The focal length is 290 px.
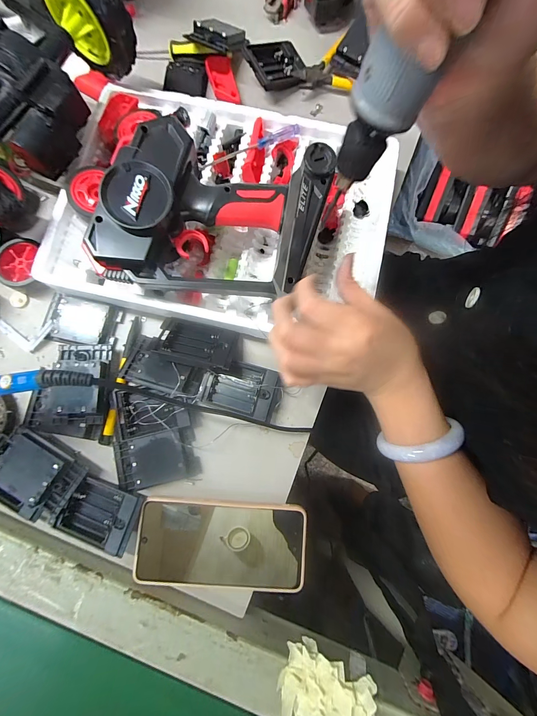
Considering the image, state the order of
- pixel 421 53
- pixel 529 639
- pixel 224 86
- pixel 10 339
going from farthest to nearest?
1. pixel 224 86
2. pixel 10 339
3. pixel 529 639
4. pixel 421 53

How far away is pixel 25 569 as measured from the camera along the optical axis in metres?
0.264

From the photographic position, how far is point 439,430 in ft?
0.758

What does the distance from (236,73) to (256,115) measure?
0.417ft

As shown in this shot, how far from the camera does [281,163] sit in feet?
1.113

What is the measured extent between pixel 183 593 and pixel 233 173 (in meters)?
0.444

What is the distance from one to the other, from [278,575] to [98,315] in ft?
1.072

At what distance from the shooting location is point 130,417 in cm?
29.8

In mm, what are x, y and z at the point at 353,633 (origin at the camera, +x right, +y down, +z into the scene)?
(119, 387, 400)

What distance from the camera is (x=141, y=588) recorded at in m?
0.267

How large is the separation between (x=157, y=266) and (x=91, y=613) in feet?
1.043

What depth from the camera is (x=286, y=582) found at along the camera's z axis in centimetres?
27.8

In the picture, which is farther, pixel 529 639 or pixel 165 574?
pixel 165 574

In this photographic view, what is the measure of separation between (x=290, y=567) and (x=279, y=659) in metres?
0.071

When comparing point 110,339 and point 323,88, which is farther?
point 323,88

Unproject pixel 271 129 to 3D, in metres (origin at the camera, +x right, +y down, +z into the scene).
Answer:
(0.004, -0.267, 0.333)

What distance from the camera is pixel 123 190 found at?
9.10 inches

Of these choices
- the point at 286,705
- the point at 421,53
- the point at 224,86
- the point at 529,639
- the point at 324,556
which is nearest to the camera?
the point at 421,53

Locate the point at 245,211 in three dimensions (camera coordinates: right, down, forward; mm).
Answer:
(-21, -135, 263)

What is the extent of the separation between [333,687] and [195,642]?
0.126m

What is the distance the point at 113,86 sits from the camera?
327mm

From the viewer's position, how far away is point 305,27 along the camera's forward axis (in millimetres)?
403
